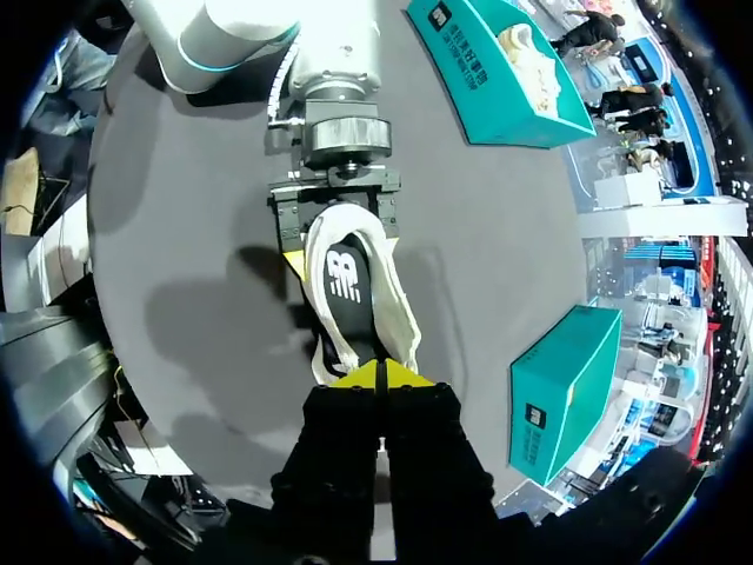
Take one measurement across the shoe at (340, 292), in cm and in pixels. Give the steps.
Real span ~ 8.5 cm
Edge pixels: (306, 296), (400, 286)
Apparent span = sqrt((400 - 306)**2 + (296 - 286)**2) = 95 px
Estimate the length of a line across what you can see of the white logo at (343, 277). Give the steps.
Real span ~ 4.7 cm
Edge pixels: (340, 254), (346, 298)
Apparent span = sqrt((346 - 340)**2 + (298 - 254)**2) = 44 px
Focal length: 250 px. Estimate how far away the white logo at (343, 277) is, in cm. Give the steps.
Depth = focal length * real span / apparent span = 250 * 4.7 / 44 = 26.7 cm
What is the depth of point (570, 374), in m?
0.30
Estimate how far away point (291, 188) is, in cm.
21.8
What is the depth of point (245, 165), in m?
0.25
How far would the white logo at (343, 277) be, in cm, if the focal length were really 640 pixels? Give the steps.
Depth = focal length * real span / apparent span = 640 * 4.7 / 44 = 68.4 cm
